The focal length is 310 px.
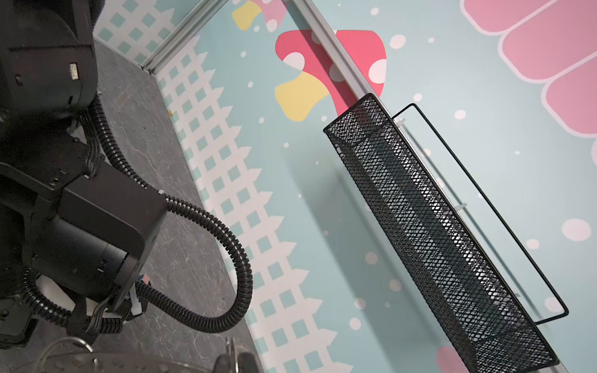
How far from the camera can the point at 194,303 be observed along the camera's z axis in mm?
506

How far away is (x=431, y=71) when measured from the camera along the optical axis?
64.9cm

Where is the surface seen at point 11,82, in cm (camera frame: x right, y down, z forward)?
(-12.1, -4.2, 11.0)

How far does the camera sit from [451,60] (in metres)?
0.64

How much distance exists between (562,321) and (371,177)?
13.31 inches

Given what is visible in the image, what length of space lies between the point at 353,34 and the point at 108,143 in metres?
0.64

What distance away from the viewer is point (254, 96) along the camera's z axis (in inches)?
29.73

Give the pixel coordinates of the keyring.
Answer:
(233, 348)

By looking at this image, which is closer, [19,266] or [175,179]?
[19,266]

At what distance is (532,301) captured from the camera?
21.31 inches

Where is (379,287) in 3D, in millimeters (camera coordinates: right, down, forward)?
(144, 179, 607)

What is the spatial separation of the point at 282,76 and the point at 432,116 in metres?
0.32

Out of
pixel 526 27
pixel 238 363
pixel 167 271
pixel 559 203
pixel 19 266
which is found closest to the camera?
pixel 238 363

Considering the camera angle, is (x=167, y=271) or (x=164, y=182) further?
(x=164, y=182)

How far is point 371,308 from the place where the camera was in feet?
1.99

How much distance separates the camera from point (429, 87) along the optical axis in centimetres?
64.4

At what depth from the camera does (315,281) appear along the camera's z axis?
643 mm

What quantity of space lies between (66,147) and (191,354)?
15.72 inches
